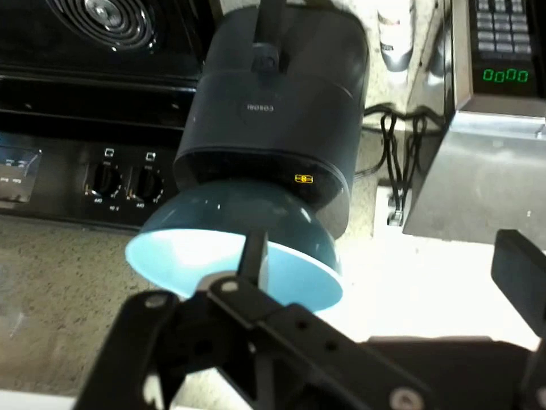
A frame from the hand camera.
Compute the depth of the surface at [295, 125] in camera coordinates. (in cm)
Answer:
53.8
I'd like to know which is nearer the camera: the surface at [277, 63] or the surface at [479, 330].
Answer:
surface at [277, 63]
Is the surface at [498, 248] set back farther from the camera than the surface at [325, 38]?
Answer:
no
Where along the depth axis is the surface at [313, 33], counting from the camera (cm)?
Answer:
62.1
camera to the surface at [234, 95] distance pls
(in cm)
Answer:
57.3
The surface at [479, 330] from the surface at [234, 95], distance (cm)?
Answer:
53.7
